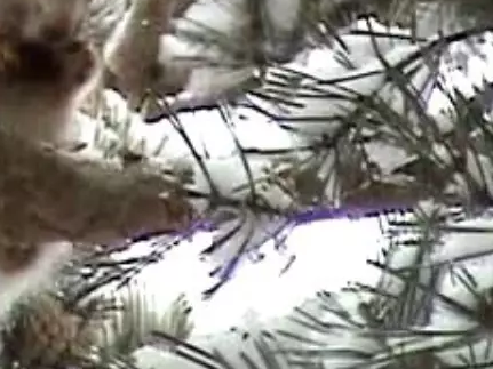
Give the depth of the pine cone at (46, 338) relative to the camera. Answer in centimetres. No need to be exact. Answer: About 122 cm.
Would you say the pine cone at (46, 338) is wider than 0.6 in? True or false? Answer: True
